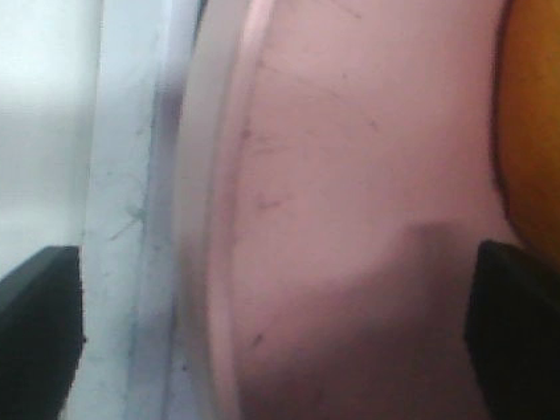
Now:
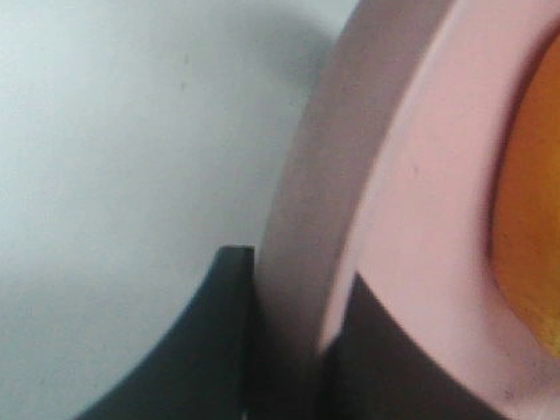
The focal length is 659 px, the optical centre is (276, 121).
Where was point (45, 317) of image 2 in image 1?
out of view
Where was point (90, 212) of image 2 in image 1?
out of view
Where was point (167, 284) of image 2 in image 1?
out of view
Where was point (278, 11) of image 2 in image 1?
out of view
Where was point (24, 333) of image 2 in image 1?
out of view
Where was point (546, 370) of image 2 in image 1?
out of view
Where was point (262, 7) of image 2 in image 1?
out of view
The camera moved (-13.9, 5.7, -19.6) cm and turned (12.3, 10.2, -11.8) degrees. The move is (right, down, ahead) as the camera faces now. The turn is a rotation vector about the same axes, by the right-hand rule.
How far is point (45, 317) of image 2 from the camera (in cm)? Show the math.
Same point in image 1: out of view, so can't triangulate
Depth by eye ≈ 21.7 cm
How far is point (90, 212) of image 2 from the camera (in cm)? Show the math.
Same point in image 1: out of view, so can't triangulate
Depth by eye ≈ 22.4 cm
